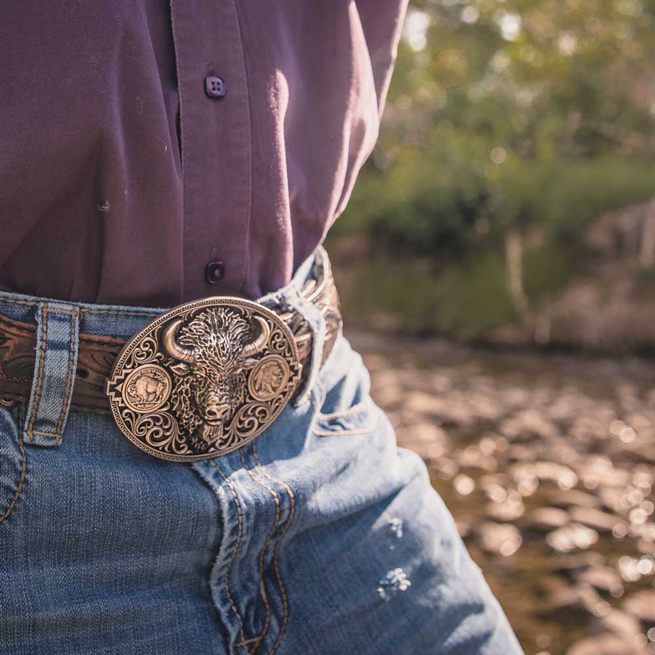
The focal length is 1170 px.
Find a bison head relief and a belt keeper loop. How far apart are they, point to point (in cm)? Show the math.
Bison head relief: at (211, 365), depth ≈ 57.4 cm
Belt keeper loop: at (52, 374), depth ≈ 54.0 cm
Difference in the image plane ≈ 7.0 cm
Depth difference = 57.4 − 54.0 = 3.4 cm
Straight-line distance = √(difference in the image plane² + depth difference²) = √(7.0² + 3.4²) = 7.8 cm
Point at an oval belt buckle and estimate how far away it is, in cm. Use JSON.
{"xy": [204, 378], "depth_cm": 57.5}
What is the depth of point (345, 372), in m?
0.660
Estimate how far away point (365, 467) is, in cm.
63.9
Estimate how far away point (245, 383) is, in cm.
59.0
